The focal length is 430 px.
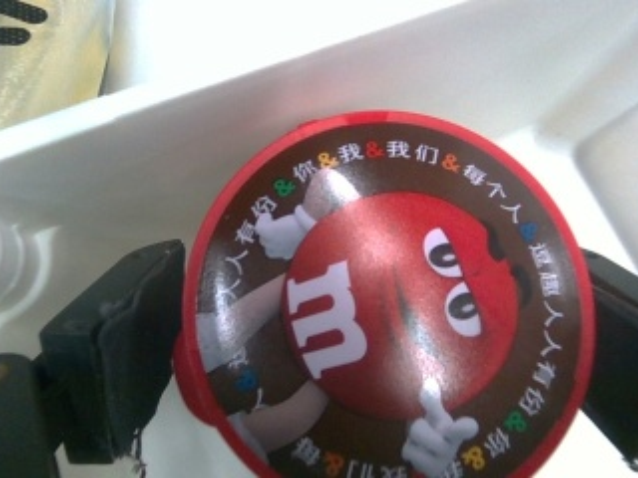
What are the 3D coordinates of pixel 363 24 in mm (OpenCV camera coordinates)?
(7, -35, 71)

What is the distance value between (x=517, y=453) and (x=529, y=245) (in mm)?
31

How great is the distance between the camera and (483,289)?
0.065 metres

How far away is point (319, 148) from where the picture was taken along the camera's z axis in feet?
0.232

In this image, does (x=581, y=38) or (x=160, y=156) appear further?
(x=581, y=38)

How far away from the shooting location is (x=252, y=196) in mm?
69

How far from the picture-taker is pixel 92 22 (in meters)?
0.118

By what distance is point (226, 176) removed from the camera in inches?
3.77

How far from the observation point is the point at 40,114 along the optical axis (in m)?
0.105

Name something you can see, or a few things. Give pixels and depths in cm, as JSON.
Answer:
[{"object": "tin", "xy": [387, 299], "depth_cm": 6.4}]

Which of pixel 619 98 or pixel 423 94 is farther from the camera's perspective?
pixel 619 98

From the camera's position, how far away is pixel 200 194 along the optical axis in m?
0.098

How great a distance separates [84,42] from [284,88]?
0.075 metres

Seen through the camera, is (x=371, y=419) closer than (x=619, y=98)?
Yes

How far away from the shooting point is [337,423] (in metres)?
0.061

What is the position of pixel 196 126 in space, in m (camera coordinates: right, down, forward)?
(-0.021, -0.020, 0.075)

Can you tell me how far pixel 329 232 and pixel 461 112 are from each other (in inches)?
2.72
